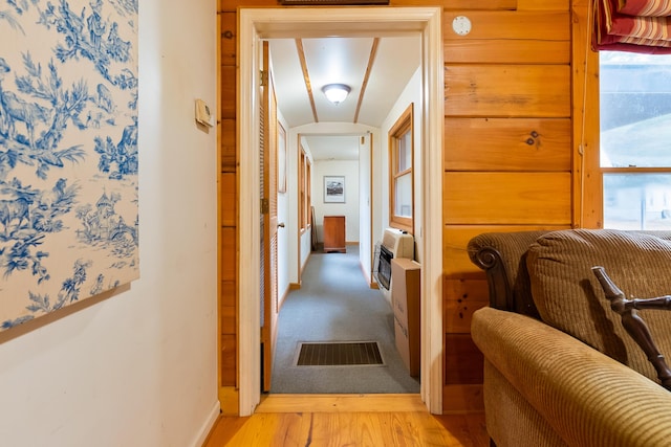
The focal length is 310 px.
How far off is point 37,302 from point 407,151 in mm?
2914

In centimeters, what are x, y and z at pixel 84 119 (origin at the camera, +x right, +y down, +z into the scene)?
(-53, -22, 65)

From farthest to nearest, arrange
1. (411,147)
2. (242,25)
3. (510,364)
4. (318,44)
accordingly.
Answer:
(411,147) > (318,44) > (242,25) > (510,364)

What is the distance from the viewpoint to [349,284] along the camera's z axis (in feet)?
13.0

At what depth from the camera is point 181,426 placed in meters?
1.11

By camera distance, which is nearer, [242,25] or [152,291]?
[152,291]

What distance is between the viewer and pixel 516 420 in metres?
0.95

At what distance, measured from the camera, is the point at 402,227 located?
2885mm

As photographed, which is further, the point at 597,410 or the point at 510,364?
the point at 510,364

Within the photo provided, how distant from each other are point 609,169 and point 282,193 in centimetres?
265

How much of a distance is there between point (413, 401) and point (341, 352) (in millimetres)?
659

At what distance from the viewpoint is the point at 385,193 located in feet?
11.9

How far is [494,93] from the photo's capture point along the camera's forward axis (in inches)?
58.0

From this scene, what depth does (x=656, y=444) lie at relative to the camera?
50 centimetres

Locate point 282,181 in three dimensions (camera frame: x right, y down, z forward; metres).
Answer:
(-0.57, -0.45, 3.31)

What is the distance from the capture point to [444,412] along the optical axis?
145 cm

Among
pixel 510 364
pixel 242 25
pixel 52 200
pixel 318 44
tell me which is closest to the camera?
pixel 52 200

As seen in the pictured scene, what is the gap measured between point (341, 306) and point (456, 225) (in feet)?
6.19

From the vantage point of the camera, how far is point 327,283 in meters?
4.05

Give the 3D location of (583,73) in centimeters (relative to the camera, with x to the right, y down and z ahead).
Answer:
(118, -71, 146)

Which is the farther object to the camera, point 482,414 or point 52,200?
point 482,414

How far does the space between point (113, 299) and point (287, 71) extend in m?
2.12

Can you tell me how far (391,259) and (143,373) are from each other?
76.0 inches
